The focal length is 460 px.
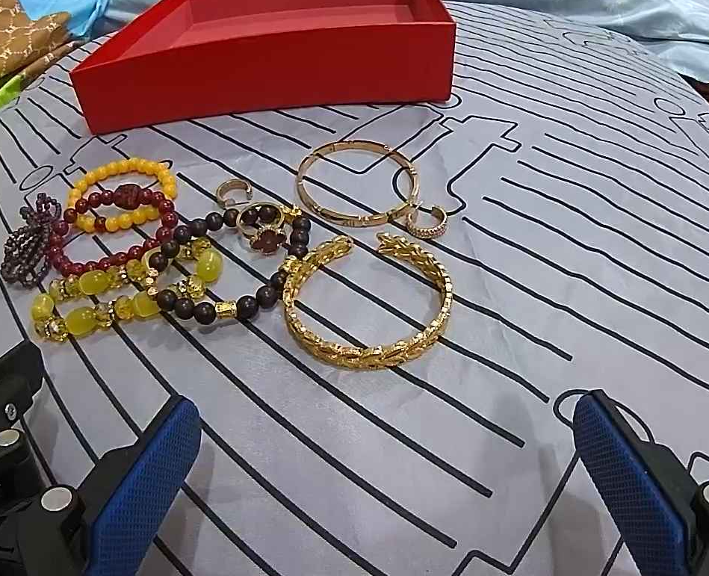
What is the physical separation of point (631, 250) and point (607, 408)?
0.357 feet

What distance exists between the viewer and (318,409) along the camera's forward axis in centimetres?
14.0

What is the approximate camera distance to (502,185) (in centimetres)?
20.5

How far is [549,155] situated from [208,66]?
199 millimetres

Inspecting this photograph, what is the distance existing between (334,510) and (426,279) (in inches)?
3.58

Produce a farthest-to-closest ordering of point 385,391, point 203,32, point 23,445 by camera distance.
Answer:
1. point 203,32
2. point 385,391
3. point 23,445

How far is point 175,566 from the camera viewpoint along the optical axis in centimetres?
10.7

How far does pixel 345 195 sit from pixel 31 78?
480 mm

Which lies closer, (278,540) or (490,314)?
(278,540)

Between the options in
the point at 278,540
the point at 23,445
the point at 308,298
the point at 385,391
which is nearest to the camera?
the point at 23,445

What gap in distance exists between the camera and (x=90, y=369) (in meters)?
0.153

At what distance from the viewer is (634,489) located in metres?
0.074

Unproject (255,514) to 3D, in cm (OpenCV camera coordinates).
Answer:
(-2.9, 6.4, 11.8)

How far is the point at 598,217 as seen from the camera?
0.187 m

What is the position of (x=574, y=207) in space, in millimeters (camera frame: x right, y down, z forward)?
(100, -37, 193)

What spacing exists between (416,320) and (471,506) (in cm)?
6.7

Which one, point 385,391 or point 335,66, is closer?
point 385,391

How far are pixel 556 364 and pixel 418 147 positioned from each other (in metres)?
0.134

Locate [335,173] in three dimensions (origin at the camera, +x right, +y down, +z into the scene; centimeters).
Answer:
(-1.0, -5.5, 21.7)

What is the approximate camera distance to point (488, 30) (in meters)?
0.356

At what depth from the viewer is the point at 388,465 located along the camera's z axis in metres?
0.127

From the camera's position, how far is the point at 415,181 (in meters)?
0.207
